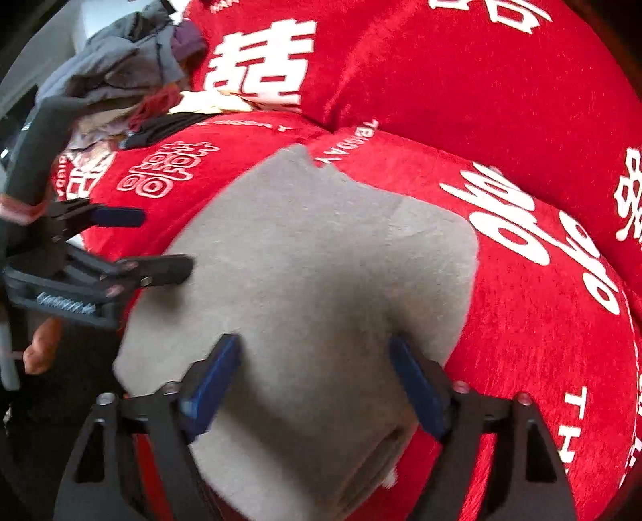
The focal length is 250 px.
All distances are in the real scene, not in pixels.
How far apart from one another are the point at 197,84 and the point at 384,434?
0.904m

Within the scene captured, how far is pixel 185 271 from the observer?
14.3 centimetres

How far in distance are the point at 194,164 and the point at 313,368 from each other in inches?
15.68

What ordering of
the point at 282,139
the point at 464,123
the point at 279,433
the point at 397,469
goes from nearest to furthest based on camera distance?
the point at 279,433, the point at 397,469, the point at 464,123, the point at 282,139

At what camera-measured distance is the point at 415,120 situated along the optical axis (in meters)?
0.348

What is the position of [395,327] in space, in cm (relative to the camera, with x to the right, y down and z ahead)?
(4.0, 2.7, 11.6)

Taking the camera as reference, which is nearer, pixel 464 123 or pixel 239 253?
pixel 239 253

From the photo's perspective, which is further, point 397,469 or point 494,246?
point 494,246

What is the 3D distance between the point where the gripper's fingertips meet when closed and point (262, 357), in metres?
0.031

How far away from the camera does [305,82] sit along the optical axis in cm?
41.8

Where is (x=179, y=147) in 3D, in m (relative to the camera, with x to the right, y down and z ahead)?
(-0.276, -0.256, 0.402)

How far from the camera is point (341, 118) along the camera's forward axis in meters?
0.441

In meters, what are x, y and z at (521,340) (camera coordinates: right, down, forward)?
(0.167, 0.055, 0.143)

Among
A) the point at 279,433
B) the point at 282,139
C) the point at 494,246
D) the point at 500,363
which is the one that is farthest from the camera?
the point at 282,139

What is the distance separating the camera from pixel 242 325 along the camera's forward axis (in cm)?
12.4

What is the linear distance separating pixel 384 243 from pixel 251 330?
3.75 inches

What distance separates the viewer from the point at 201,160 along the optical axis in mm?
366

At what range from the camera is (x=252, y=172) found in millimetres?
216

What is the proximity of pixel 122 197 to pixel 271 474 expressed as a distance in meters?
0.460

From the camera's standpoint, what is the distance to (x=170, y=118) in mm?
473

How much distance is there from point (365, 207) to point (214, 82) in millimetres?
684

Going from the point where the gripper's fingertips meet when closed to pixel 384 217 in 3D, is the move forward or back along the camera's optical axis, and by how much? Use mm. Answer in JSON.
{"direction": "forward", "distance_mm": 45}

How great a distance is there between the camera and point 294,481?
0.271 ft

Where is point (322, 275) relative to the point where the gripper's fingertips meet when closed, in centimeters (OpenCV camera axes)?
(0.3, -3.5, 0.9)

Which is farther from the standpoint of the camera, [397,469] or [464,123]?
[464,123]

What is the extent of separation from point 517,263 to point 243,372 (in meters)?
0.263

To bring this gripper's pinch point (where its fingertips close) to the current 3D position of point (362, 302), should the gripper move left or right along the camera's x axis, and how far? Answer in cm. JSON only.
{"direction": "right", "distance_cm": 2.3}
